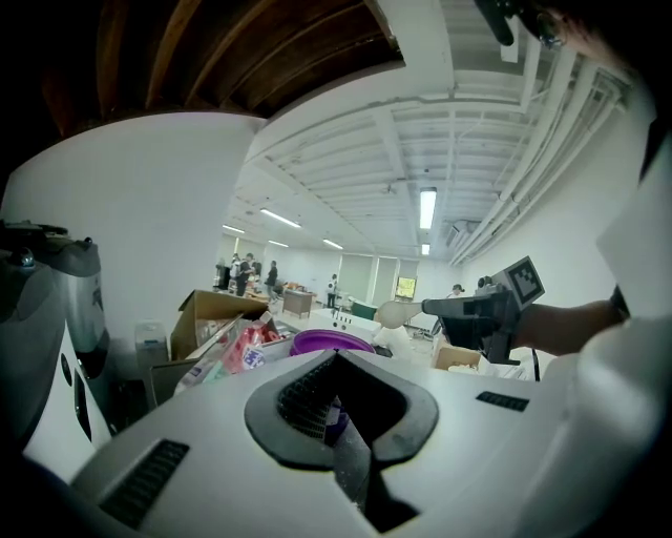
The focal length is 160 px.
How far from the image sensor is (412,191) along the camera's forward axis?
2006 millimetres

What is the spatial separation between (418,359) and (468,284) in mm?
2349

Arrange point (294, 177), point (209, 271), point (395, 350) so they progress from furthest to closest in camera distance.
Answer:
point (294, 177) > point (395, 350) > point (209, 271)

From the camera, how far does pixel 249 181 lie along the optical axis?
2.495m

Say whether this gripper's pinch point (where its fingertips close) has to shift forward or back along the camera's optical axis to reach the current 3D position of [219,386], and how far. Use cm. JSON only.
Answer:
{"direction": "back", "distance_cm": 5.3}

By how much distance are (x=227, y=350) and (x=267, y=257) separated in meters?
5.339

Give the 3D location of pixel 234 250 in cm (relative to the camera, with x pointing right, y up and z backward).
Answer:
(-338.6, 70.1, -489.3)

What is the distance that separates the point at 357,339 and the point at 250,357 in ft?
0.792

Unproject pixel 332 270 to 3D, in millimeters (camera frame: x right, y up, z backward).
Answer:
(-56, 17, -5014)

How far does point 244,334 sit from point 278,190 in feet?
10.328

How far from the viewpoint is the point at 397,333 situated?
2.024 m

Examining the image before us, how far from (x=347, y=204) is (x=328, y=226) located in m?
1.383

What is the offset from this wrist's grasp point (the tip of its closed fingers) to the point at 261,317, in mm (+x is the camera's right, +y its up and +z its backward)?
(-186, -62, -256)

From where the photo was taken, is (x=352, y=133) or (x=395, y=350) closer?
(x=352, y=133)

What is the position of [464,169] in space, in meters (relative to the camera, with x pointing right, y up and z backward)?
(1.527, 1.189, -1.360)

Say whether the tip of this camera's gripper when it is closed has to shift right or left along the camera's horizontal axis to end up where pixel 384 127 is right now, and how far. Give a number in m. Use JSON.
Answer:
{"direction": "right", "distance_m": 0.411}

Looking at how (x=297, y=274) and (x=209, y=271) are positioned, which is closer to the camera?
(x=209, y=271)

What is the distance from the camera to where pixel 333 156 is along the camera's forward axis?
1745 millimetres

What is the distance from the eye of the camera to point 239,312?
3.158 feet

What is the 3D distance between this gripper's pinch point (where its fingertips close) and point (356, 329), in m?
2.947

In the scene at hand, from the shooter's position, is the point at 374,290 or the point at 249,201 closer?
the point at 249,201

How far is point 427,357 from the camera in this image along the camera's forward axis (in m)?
2.811

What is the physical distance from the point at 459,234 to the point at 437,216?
2.355ft

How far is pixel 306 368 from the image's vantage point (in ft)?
0.269

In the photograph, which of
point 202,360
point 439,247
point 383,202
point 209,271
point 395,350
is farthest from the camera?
point 439,247

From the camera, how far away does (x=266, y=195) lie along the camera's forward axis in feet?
10.041

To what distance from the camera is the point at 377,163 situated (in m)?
1.746
